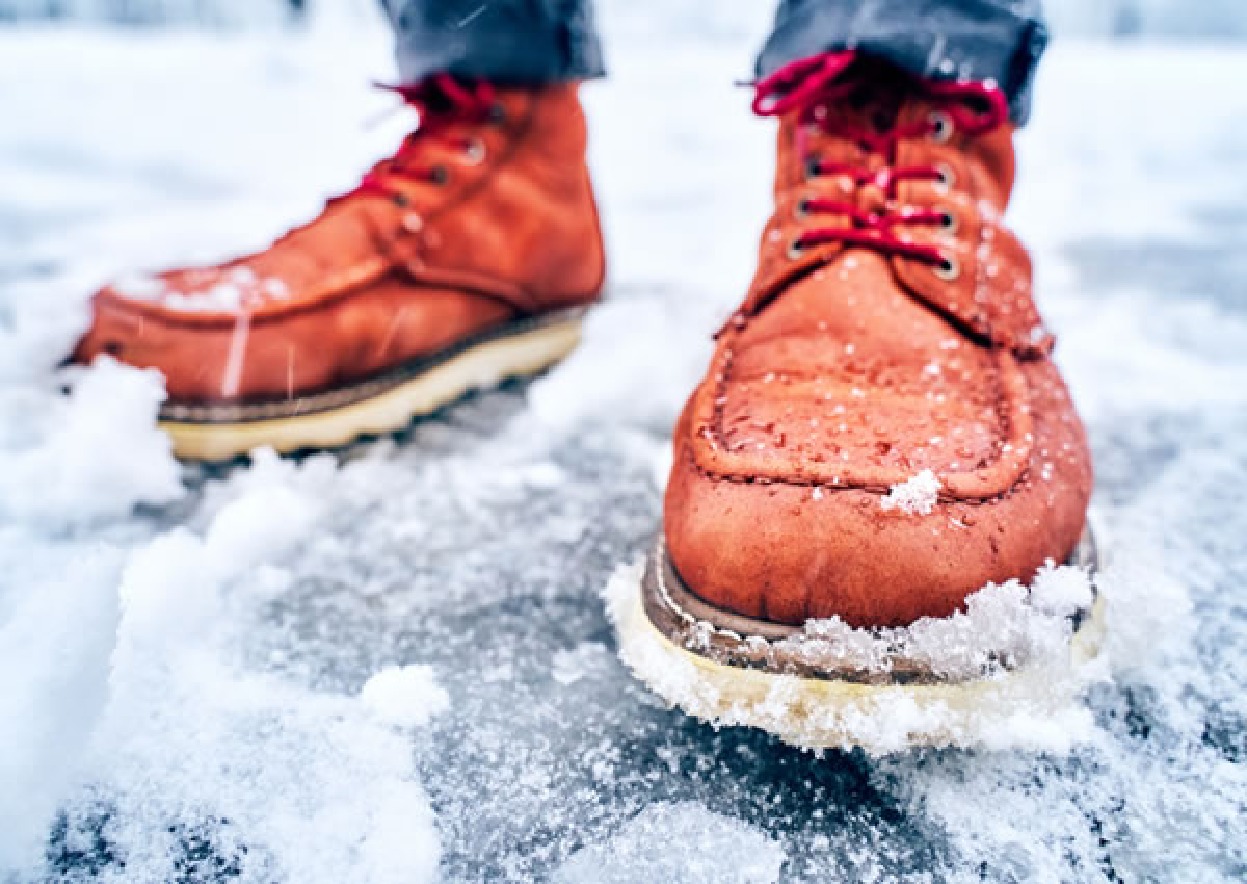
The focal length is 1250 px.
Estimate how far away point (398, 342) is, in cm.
45.2
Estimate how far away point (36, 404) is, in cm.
43.5
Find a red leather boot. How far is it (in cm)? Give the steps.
Position in the image: (859, 414)
Opposite edges: (784, 733), (940, 84)
Apparent size = √((940 - 784)² + (733 - 84)²) = 667 px
Real size ≈ 17.0 cm
Depth = focal length · real size / apparent size = 1250 · 17.0 / 667 = 31.9 cm
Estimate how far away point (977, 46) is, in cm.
37.5
